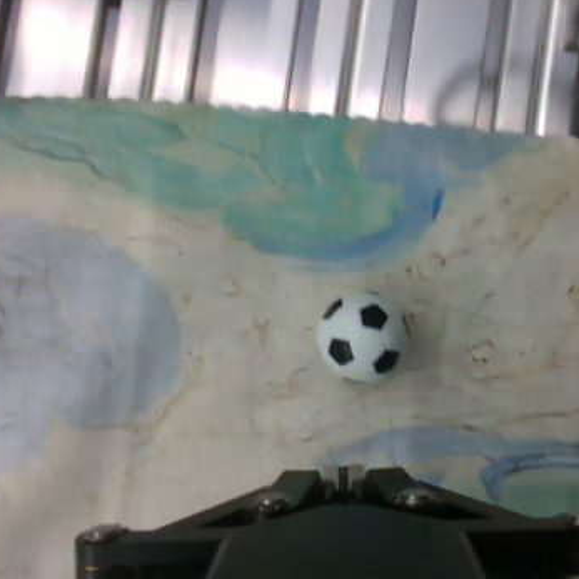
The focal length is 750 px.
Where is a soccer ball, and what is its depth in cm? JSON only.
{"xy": [364, 336], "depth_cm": 27.0}
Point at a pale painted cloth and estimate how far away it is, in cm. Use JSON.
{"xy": [90, 256], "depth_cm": 29.6}
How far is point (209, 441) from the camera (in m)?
0.296
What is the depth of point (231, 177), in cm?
30.1
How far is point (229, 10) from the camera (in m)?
0.307
